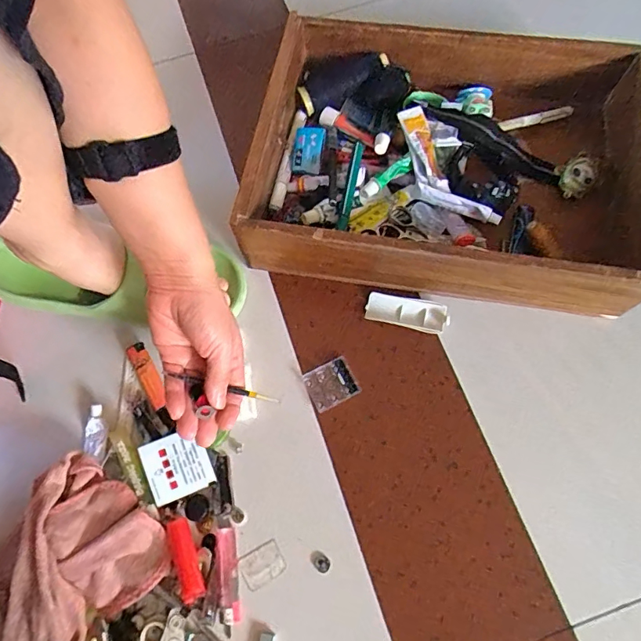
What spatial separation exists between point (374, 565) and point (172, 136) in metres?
0.40

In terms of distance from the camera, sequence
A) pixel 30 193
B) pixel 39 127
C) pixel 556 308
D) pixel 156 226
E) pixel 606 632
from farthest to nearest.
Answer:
pixel 556 308 → pixel 606 632 → pixel 156 226 → pixel 30 193 → pixel 39 127

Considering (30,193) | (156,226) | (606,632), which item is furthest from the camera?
(606,632)

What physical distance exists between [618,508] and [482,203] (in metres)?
0.33

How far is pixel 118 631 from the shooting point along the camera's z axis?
42.6 centimetres

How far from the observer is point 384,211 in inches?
20.49

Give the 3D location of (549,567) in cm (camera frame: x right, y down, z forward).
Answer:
(20.7, 22.4, 42.2)

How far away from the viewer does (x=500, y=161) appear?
0.55m

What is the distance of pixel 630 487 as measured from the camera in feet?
1.46

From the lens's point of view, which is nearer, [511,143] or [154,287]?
[154,287]

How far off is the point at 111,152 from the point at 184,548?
1.111ft

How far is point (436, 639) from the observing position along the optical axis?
1.334 feet

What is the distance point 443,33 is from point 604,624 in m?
0.62

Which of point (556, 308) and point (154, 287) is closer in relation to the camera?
point (154, 287)

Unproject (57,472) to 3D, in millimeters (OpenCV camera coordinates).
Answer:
(-248, 144, 440)

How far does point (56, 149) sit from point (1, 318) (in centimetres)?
30.4

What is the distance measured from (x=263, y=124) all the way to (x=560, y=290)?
13.78 inches

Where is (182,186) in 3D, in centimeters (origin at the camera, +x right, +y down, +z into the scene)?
(-10.5, -10.2, 35.5)

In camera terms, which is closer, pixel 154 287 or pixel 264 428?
pixel 154 287

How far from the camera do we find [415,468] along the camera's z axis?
1.499 ft

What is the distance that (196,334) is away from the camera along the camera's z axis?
0.38 metres

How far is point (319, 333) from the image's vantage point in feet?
1.69

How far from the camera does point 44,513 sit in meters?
0.41
